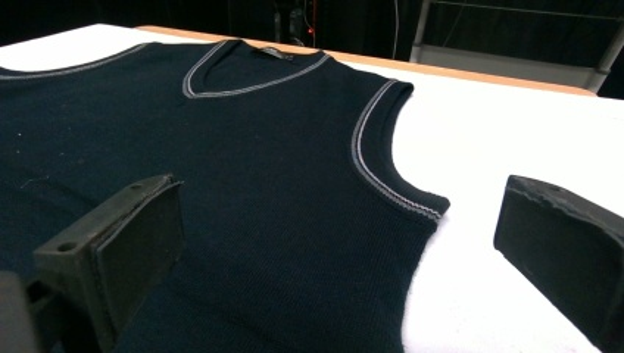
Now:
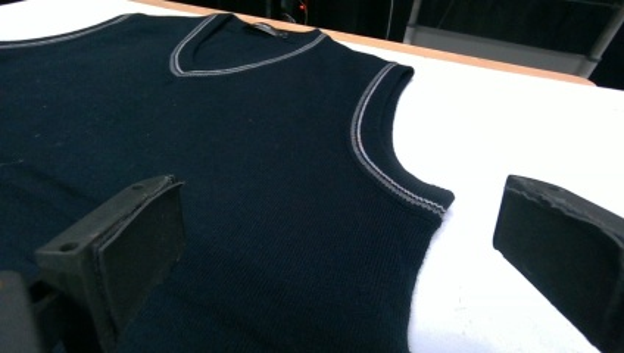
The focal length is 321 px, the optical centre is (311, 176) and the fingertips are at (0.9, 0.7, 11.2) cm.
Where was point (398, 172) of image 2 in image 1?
[395, 181]
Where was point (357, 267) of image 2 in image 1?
[354, 268]
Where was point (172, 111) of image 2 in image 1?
[184, 129]
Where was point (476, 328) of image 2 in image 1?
[470, 326]
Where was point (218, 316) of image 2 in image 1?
[223, 315]
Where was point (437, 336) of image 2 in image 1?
[431, 332]
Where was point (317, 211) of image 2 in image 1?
[317, 217]
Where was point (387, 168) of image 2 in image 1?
[385, 177]
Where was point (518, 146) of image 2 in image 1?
[517, 153]
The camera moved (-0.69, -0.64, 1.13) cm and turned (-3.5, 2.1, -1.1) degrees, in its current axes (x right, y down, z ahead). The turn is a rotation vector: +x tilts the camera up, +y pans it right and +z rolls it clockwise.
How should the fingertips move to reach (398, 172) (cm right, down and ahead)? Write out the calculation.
Same point in image 1: (395, 181)
Lens distortion: small
Without the rotation = (395, 181) rotated by (3.5, -2.1, 1.1) degrees = (383, 163)
Parallax in x = 383 − 398 = -15 px
Pixels from centre = 383 − 311 = 72 px
Depth = (focal length × move right − pixels from centre × move ahead) ÷ parallax = (321 × (-0.69) − 72 × 1.13) ÷ (-15) = (-221.49 − 81.36) ÷ (-15) = -302.85 ÷ (-15) = 20.2 cm
Right of the camera = (x − centre x) × depth ÷ focal length = (398 − 311) × 20.2 ÷ 321 = 5.5 cm
Down from the camera = (y − centre y) × depth ÷ focal length = (172 − 176) × 20.2 ÷ 321 = -0.3 cm
Offset = (right, down, depth) − fingertips = (5.5, -0.3, 20.2) − (0.9, 0.7, 11.2) = (4.6, -1.0, 9.0) cm
Between the fingers? no
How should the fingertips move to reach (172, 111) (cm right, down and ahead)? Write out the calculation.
Same point in image 1: (184, 129)
Lens distortion: small
Without the rotation = (184, 129) rotated by (3.5, -2.1, 1.1) degrees = (170, 105)
Parallax in y = 105 − 111 = -6 px, too small to triangulate
Depth ≈ 25.1 cm
Right of the camera = (x − centre x) × depth ÷ focal length = (172 − 311) × 25.1 ÷ 321 = -10.9 cm
Down from the camera = (y − centre y) × depth ÷ focal length = (111 − 176) × 25.1 ÷ 321 = -5.1 cm
Offset = (right, down, depth) − fingertips = (-10.9, -5.1, 25.1) − (0.9, 0.7, 11.2) = (-11.8, -5.8, 13.9) cm
Between the fingers? no
